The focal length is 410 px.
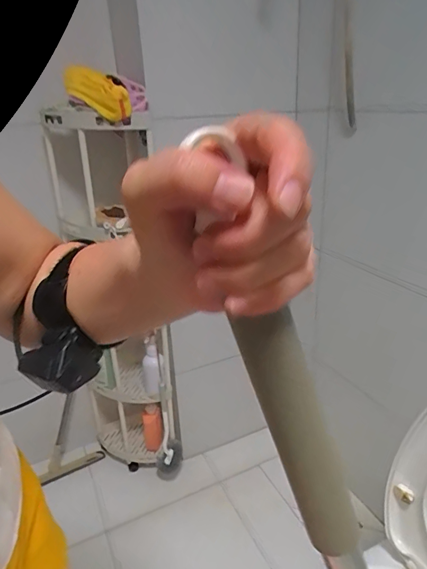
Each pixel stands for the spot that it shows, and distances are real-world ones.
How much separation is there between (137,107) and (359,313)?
74.3 centimetres

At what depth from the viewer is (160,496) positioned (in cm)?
133.9

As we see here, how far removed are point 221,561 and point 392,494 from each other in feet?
2.04

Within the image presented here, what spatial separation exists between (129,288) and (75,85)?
81.3 cm

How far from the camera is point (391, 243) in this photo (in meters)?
1.20

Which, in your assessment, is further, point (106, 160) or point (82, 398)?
point (82, 398)

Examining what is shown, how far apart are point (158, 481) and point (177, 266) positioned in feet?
4.52

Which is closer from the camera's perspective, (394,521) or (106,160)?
(394,521)

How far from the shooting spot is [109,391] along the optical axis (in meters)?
1.26

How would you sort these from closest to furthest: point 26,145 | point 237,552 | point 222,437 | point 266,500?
point 26,145 < point 237,552 < point 266,500 < point 222,437

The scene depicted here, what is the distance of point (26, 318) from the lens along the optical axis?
1.086 feet

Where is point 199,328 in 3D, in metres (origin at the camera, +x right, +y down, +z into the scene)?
(-0.047, 0.152, 1.425)

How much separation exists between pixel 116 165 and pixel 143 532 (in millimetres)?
1068

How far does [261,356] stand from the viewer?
205 mm

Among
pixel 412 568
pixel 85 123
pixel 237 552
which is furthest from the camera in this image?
pixel 237 552

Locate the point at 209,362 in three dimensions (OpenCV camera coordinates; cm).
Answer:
(-1.4, 27.2, 144.2)

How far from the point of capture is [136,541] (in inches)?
47.50

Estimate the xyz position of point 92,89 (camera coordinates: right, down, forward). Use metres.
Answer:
(-0.255, -0.411, 0.866)

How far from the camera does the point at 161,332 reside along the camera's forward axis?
1171 mm

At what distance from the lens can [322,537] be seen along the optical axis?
235 mm

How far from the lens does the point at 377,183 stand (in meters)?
1.02

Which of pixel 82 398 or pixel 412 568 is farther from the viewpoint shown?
pixel 82 398

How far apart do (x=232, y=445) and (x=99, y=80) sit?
3.855 feet
